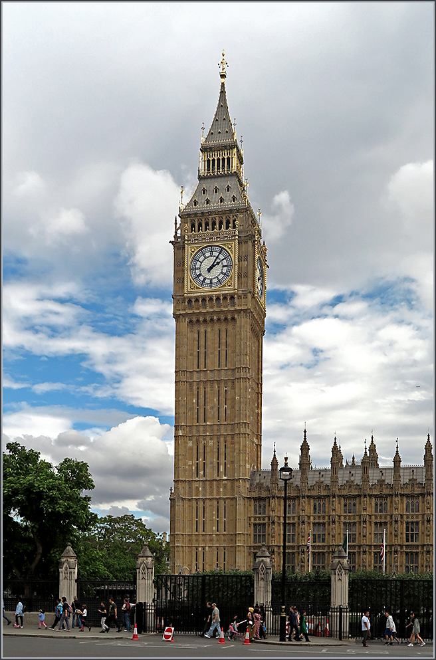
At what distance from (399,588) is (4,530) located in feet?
78.3

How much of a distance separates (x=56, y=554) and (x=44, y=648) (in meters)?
18.2

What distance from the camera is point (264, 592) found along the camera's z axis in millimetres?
33719

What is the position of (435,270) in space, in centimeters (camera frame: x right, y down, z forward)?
(416, -115, 1529)

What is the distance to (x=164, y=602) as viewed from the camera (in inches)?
1475

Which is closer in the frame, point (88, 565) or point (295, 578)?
point (88, 565)

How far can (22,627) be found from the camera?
34312 millimetres

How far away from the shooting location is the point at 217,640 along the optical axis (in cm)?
3111

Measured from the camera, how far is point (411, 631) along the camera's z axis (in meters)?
34.7

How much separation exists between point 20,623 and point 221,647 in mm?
10848

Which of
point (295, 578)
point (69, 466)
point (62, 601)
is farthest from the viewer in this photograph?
point (295, 578)

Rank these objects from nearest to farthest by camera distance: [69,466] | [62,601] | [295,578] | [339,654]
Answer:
[339,654], [62,601], [69,466], [295,578]

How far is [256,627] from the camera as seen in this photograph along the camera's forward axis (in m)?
30.8

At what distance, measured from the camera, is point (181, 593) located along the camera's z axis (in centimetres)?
3603

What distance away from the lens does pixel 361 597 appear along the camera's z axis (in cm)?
3303

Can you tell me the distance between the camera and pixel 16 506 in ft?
139

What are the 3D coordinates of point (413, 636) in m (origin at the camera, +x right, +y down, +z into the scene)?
(7.80, 12.25, 31.86)

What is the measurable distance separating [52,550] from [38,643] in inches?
634

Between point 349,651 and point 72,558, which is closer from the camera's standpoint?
point 349,651

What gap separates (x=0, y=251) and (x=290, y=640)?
21874 mm

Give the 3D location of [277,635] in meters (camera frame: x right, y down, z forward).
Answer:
(2.54, 13.04, 34.06)

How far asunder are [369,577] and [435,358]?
4941 cm
